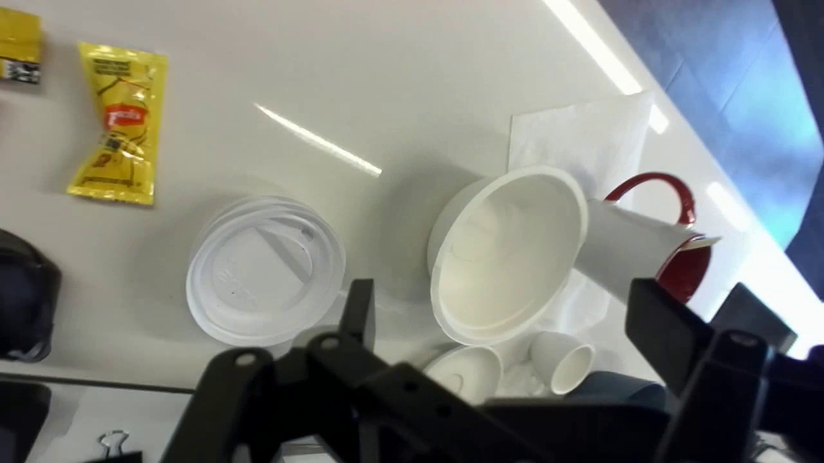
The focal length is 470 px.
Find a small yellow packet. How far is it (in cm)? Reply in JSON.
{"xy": [126, 125], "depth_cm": 23.2}
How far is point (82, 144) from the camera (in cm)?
23.6
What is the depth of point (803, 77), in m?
1.679
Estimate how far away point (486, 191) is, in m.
0.351
